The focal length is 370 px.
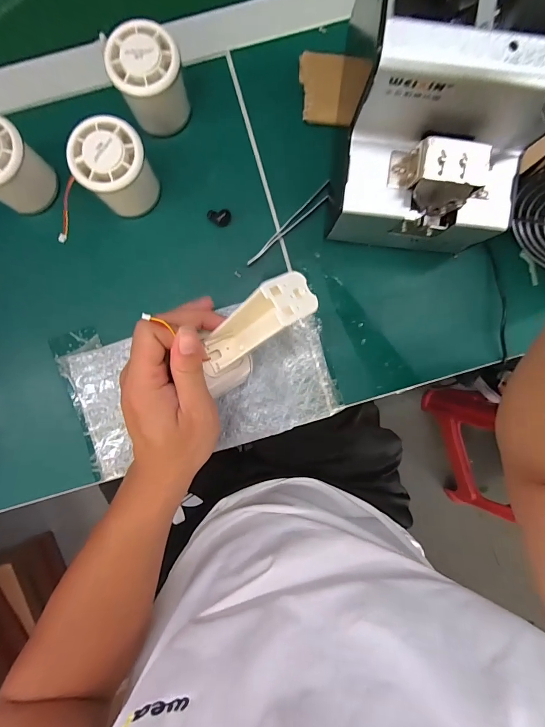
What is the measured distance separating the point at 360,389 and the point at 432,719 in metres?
0.22

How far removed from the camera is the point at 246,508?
1.303 feet

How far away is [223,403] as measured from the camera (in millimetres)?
338

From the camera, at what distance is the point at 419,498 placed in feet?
3.51

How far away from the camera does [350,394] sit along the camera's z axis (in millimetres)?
342

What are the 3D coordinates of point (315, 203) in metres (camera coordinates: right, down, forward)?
(0.040, -0.147, 0.336)

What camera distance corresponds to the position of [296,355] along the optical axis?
0.34 meters

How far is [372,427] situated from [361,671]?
0.31 meters

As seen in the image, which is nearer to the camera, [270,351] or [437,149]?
[437,149]

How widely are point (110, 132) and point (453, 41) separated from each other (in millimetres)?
237

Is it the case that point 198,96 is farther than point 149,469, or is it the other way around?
point 198,96

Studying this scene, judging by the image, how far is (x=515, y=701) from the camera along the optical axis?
0.560ft

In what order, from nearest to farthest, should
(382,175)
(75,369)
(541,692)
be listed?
(541,692) → (382,175) → (75,369)

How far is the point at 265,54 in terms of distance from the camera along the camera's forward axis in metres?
0.34

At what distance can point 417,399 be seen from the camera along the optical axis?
3.651ft

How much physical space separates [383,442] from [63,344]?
38.6 cm

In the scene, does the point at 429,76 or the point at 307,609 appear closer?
the point at 429,76

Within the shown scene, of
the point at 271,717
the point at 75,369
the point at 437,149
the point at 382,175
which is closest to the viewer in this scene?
the point at 271,717

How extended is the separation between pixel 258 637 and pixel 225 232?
323 millimetres

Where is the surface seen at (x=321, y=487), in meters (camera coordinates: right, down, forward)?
(0.059, 0.150, 0.443)

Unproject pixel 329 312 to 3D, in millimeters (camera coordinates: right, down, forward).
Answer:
(54, -48, 343)

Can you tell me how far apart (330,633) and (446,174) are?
30.9 cm

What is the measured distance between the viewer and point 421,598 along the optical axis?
24.9 cm
